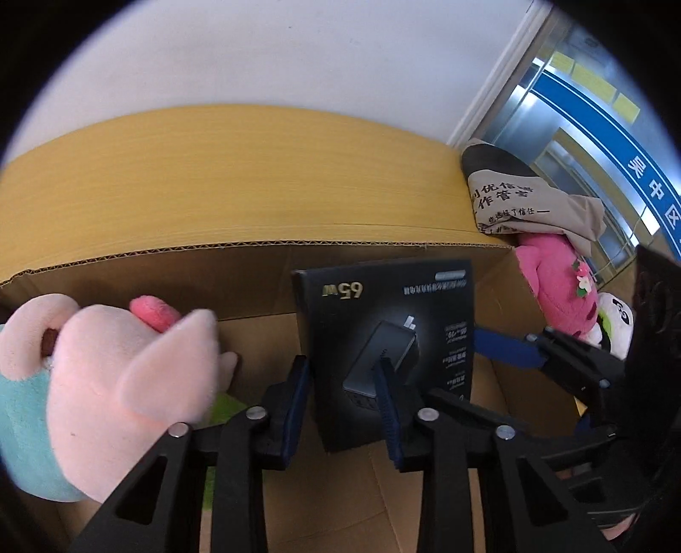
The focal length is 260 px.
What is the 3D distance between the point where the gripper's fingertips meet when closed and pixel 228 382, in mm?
74

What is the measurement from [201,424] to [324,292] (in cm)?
7.3

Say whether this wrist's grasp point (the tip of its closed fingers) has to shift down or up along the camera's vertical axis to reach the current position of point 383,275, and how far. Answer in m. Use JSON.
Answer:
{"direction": "up", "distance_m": 0.043}

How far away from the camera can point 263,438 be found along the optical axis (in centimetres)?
6.8

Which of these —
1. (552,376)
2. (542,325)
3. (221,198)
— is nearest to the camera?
(552,376)

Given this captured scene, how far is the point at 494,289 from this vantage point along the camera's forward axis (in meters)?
0.232

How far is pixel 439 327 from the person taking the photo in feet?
0.416

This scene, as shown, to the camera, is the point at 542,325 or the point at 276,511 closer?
the point at 276,511

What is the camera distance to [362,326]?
11.7cm

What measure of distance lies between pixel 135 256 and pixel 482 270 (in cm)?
27.1

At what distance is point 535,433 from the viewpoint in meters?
0.178

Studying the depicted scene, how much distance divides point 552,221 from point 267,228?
436 millimetres

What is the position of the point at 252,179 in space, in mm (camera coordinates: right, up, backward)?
(-108, 138, -280)

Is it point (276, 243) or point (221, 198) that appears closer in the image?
point (276, 243)

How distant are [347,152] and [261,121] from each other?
17.4 centimetres

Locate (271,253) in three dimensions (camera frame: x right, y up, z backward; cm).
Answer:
(-3.5, 2.0, -12.7)

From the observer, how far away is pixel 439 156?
1.829ft

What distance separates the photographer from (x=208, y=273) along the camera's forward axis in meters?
0.122

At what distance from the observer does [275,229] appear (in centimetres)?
24.7

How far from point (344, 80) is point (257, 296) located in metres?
0.549

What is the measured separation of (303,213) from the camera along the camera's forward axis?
0.895 ft

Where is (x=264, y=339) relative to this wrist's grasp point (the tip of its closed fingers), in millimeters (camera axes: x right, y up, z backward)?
(-54, 3, -46)

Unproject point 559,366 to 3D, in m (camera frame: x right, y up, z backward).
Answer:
(0.127, -0.043, -0.108)

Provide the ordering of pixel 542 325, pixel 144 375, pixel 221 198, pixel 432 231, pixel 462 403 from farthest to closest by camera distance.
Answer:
pixel 432 231
pixel 221 198
pixel 542 325
pixel 462 403
pixel 144 375

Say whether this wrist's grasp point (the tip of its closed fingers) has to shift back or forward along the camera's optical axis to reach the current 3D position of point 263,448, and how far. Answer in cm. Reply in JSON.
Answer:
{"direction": "back", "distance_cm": 6.6}

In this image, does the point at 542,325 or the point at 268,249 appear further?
the point at 542,325

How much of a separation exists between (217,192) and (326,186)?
13.8 centimetres
